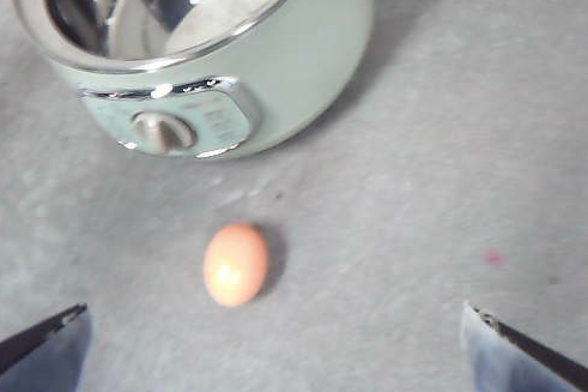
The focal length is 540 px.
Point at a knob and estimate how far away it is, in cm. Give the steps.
Position in the image: (163, 132)
Opposite edges: (137, 133), (194, 133)
Size in the image = 194 − 137 = 57 px
Actual size ≈ 3.9 cm
Distance = focal length × actual size ÷ size in the image = 540 × 3.9 ÷ 57 = 36.9 cm
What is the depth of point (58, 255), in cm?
44.5
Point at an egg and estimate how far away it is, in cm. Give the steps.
Position in the image: (237, 249)
Opposite edges: (236, 223), (236, 306)
Size in the image = 306 − 223 = 83 px
Actual size ≈ 5.7 cm
Distance = focal length × actual size ÷ size in the image = 540 × 5.7 ÷ 83 = 37.1 cm
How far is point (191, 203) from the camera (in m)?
0.43
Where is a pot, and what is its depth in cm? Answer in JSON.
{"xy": [277, 30], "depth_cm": 31.4}
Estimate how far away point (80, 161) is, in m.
0.47
